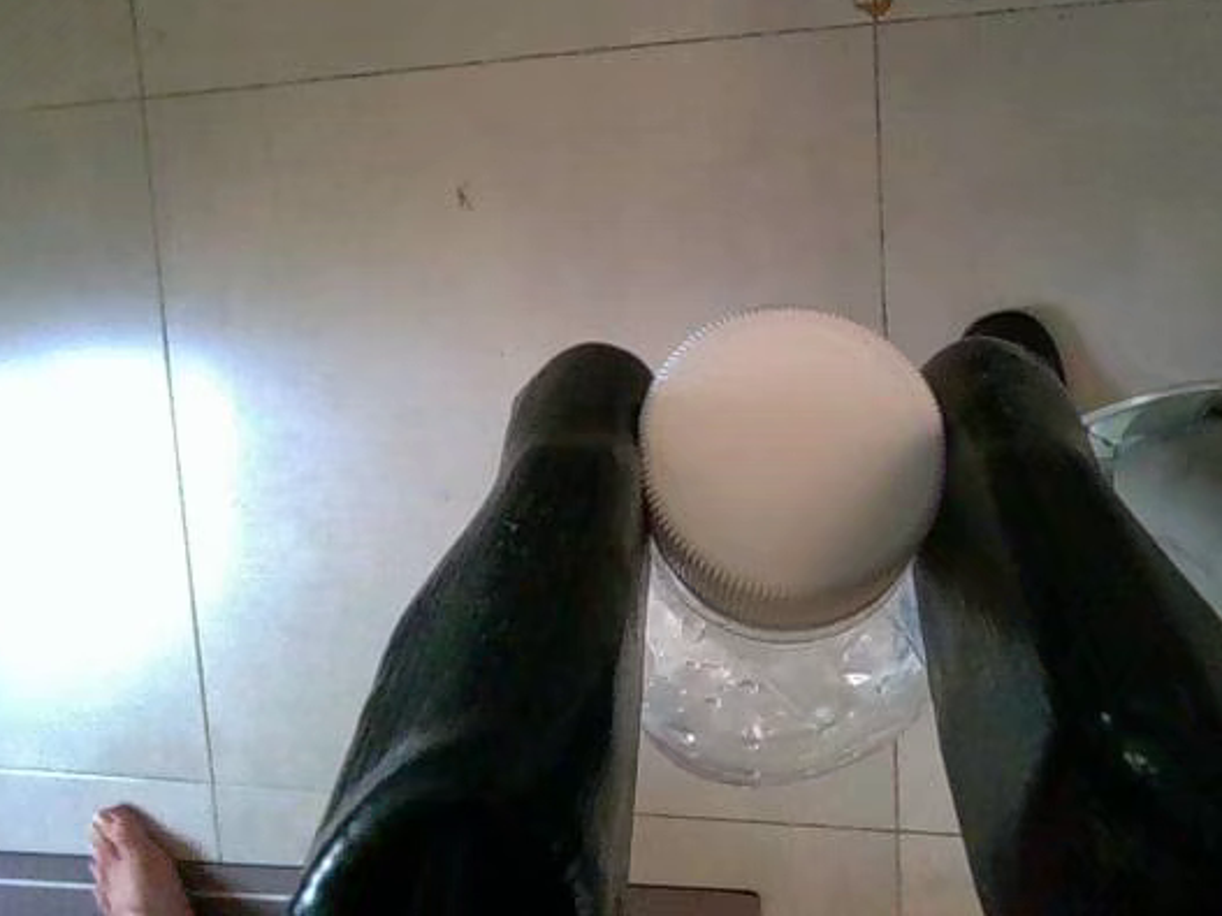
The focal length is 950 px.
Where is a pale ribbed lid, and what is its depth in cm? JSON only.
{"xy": [794, 453], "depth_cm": 8.2}
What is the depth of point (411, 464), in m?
0.736
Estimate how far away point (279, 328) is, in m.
0.744
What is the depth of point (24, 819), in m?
0.864
